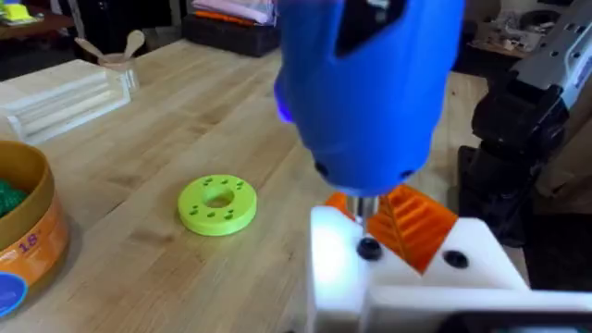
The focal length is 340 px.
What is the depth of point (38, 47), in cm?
299.8
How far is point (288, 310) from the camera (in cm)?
30.7
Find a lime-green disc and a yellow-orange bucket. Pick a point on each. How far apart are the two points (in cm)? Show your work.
Lime-green disc: pixel (218, 204), depth ≈ 40.3 cm
Yellow-orange bucket: pixel (29, 231), depth ≈ 26.1 cm
Gap in the image plane ≈ 11.6 cm
Depth gap = 40.3 - 26.1 = 14.2 cm
Distance = √(gap in the image plane² + depth gap²) = √(11.6² + 14.2²) = 18.3 cm
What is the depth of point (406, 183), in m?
0.479
